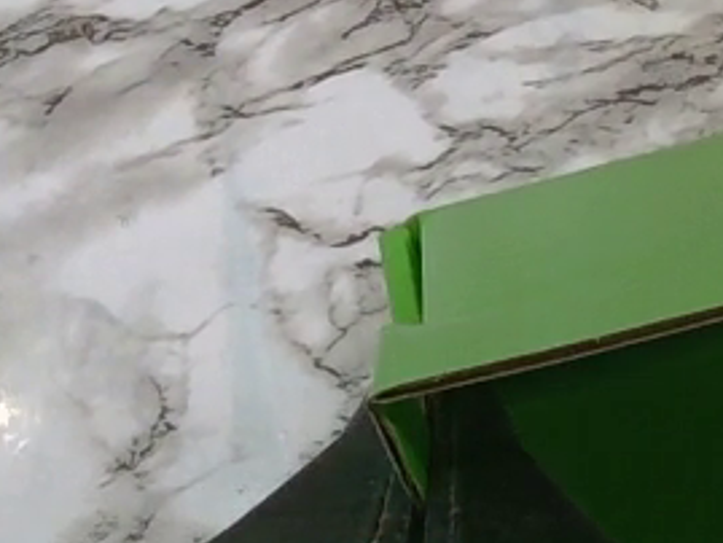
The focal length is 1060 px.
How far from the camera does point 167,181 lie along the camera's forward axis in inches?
8.93

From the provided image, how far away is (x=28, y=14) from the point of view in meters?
0.255

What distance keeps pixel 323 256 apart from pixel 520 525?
13.1 cm

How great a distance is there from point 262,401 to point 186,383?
0.051 feet

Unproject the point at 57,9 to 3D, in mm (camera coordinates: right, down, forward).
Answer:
(-70, -61, 254)

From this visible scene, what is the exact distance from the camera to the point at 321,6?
0.784ft

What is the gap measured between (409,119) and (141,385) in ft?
0.249

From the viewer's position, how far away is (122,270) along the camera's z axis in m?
0.220

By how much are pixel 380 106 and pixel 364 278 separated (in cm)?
4.0

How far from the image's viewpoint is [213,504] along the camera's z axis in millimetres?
195

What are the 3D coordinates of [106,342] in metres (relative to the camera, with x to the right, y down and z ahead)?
(-0.049, 0.014, 0.214)

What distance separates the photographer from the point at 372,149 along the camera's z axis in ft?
0.723

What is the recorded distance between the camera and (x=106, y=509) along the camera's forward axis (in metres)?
0.199

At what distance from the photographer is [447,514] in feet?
0.291

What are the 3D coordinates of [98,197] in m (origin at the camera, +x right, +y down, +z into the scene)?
(-0.055, -0.016, 0.229)

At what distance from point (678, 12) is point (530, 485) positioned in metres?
0.155

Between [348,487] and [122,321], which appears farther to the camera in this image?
[122,321]

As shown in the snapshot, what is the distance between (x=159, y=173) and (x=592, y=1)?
10.0 cm

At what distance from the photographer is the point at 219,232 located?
0.219 meters
